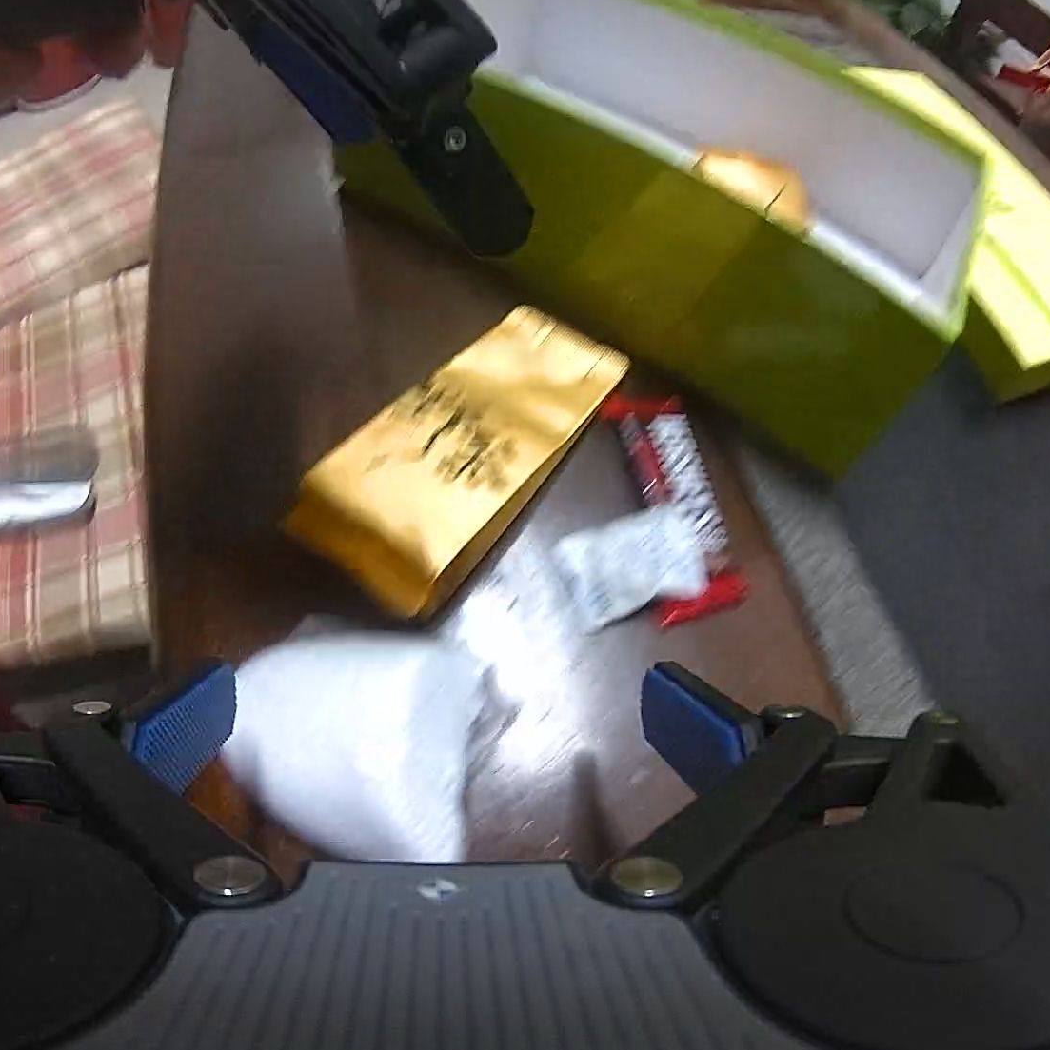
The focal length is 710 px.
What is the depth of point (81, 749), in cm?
7.4
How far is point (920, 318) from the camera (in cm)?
17.9
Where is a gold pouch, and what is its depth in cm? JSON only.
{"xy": [407, 505], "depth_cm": 22.0}
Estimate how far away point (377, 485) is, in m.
0.224
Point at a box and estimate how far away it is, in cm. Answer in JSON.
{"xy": [608, 85], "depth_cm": 37.5}
